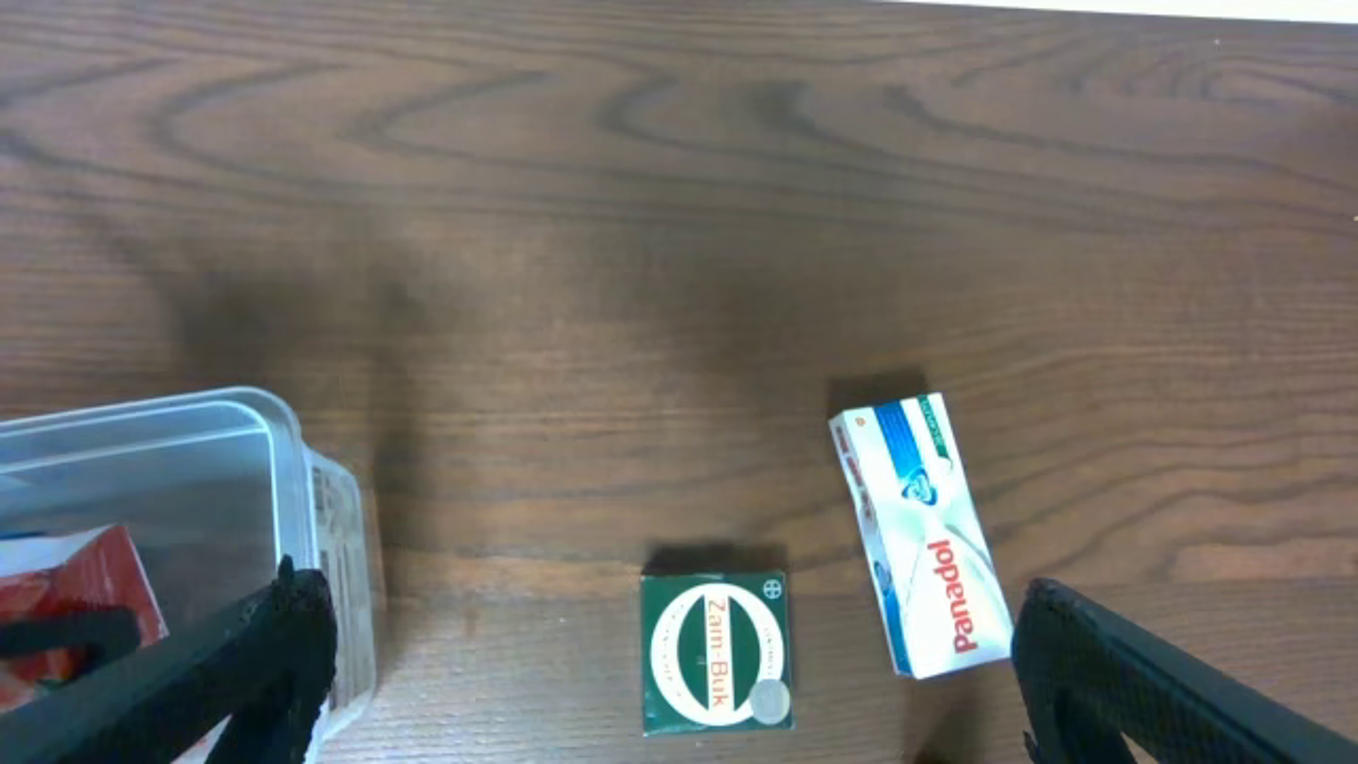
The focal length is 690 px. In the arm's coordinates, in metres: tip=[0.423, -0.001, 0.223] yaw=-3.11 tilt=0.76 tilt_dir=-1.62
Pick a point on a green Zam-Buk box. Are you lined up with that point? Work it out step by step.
Green Zam-Buk box: at (714, 614)
Where the gripper would land if lowered straight down: (636, 618)
Gap right in the picture ~ 0.032 m
Gap up in the picture ~ 0.002 m
Picture right, in the arm's axes = (cos(yaw), sin(yaw)) = (cos(-3.11), sin(-3.11)) = (-1.000, -0.032)
Picture up, in the arm's axes = (-sin(yaw), cos(yaw)) = (0.032, -1.000)
Move = gap right * picture right + gap up * picture up = 0.032 * (-1.000, -0.032) + 0.002 * (0.032, -1.000) = (-0.032, -0.003) m
Target = tip + move = (0.423, -0.001) + (-0.032, -0.003) = (0.391, -0.004) m
Length of the move = sqrt((-0.032)**2 + (-0.003)**2) = 0.032 m
Lined up (within 0.02 m)? 0.032 >= 0.02, so no
